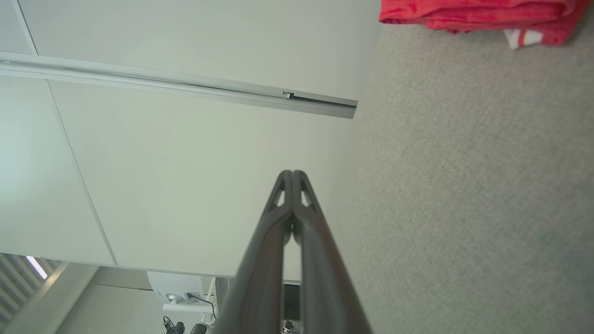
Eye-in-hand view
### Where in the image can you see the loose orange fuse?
I don't see any loose orange fuse in this image.

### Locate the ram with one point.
I can't find the ram in this picture.

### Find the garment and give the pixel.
(478, 14)

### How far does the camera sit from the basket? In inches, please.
This photo doesn't show any basket.

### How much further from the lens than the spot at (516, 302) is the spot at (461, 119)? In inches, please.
2 inches

